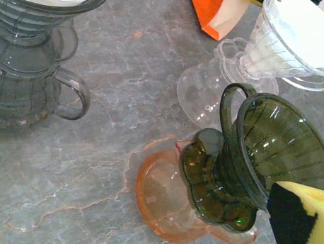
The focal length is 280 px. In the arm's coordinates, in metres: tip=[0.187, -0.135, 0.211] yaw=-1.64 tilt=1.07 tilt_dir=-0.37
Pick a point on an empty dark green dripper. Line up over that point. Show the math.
Empty dark green dripper: at (272, 157)
Going straight down, the gripper lands at: (26, 237)
Gap right in the image ≈ 0.185 m
Gap up in the image ≈ 0.062 m
Image right, in the arm's axes = (cos(yaw), sin(yaw)) = (cos(-1.64), sin(-1.64)) = (-0.069, -0.998)
Image up, in the arm's axes = (-sin(yaw), cos(yaw)) = (0.998, -0.069)
Move = gap right × image right + gap up × image up = 0.185 × (-0.069, -0.998) + 0.062 × (0.998, -0.069) = (0.049, -0.189) m
Goal = tip + move = (0.187, -0.135) + (0.049, -0.189) = (0.236, -0.324) m
Distance to move = √(0.049² + (-0.189)²) = 0.195 m
Lined up to begin with (within 0.02 m)? 0.195 ≥ 0.02, so no
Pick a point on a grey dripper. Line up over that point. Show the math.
Grey dripper: at (17, 8)
Going straight down, the gripper lands at: (26, 237)
Gap right in the image ≈ -0.051 m
Gap up in the image ≈ 0.109 m
Image right, in the arm's axes = (cos(yaw), sin(yaw)) = (cos(-1.64), sin(-1.64)) = (-0.069, -0.998)
Image up, in the arm's axes = (-sin(yaw), cos(yaw)) = (0.998, -0.069)
Move = gap right × image right + gap up × image up = -0.051 × (-0.069, -0.998) + 0.109 × (0.998, -0.069) = (0.112, 0.043) m
Goal = tip + move = (0.187, -0.135) + (0.112, 0.043) = (0.299, -0.092) m
Distance to move = √(0.112² + 0.043²) = 0.120 m
Lined up to begin with (within 0.02 m)? 0.120 ≥ 0.02, so no
